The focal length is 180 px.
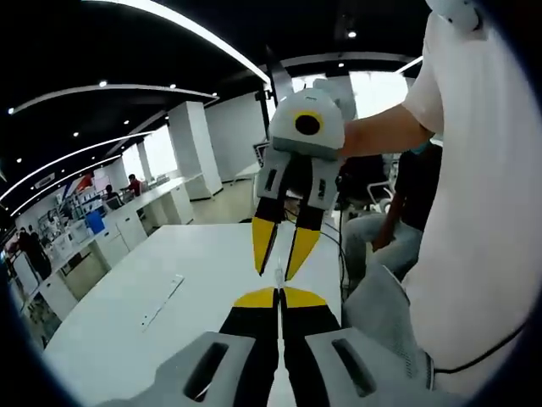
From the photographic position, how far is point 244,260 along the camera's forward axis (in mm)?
666

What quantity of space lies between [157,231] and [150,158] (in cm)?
533.6

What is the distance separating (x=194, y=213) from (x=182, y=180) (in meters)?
0.759

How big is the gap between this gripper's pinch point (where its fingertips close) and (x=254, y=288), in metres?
0.462

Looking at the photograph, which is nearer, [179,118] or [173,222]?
[173,222]

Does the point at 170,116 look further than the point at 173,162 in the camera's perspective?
No

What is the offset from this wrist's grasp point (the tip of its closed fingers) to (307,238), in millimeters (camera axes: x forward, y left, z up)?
(30, -31, 19)

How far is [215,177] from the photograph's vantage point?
4.557 m

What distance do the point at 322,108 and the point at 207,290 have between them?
2.031 ft

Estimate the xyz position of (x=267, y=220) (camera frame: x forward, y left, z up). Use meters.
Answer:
(0.161, 0.008, -0.015)

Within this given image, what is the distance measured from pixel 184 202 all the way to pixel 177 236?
240.4 centimetres

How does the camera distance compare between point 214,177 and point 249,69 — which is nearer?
point 249,69

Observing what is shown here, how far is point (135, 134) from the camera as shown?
13.719 feet

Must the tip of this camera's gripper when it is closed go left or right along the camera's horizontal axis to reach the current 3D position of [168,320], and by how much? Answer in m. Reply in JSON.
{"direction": "left", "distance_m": 0.344}

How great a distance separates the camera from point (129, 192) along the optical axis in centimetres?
319.1

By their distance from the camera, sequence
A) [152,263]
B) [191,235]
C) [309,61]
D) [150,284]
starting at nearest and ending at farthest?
1. [150,284]
2. [152,263]
3. [191,235]
4. [309,61]

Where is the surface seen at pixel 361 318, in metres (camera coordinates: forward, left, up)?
(0.304, -0.191, -0.257)

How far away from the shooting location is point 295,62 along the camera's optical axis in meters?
2.841

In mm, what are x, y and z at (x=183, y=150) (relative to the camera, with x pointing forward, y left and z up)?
(3966, 2330, 1321)

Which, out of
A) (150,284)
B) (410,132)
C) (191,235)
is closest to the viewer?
(410,132)

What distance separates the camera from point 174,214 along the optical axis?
289.5 cm

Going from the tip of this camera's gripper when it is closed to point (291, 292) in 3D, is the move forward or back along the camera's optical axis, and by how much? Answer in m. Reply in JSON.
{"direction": "back", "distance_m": 0.031}

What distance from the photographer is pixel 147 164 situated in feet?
16.268

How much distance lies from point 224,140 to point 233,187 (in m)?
1.404

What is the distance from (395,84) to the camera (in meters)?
3.032

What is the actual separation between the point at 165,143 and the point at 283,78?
524.9cm

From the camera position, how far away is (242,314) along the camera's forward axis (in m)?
0.074
